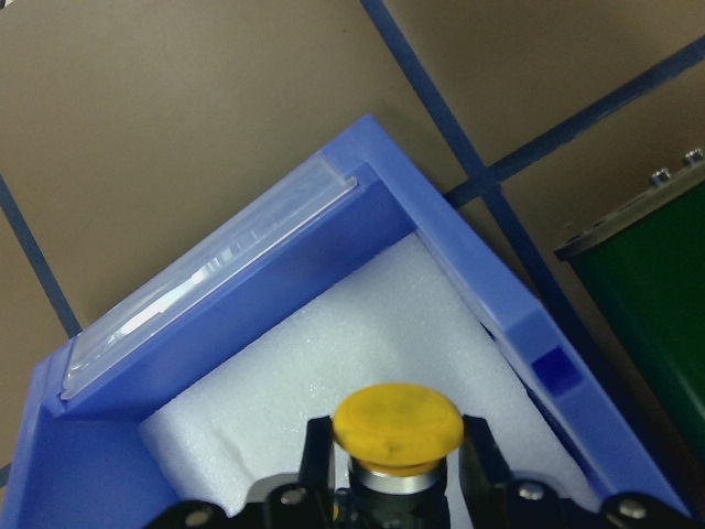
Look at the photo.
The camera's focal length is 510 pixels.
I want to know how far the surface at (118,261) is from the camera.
0.285 meters
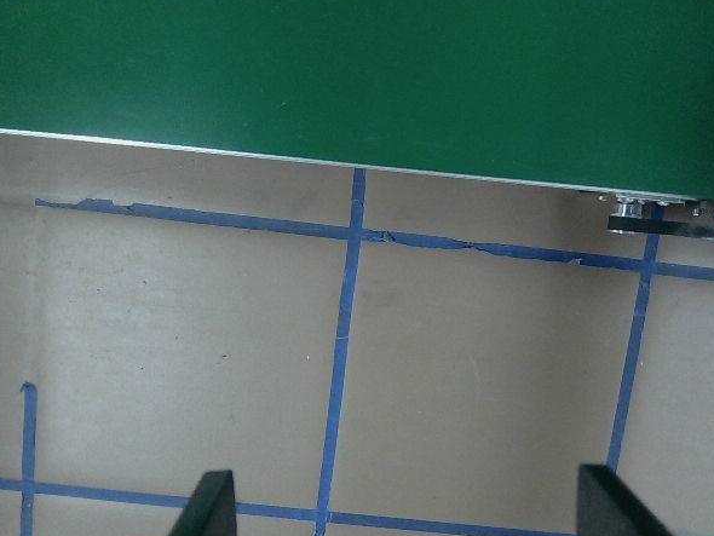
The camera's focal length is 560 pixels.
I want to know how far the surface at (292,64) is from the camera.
0.357 meters
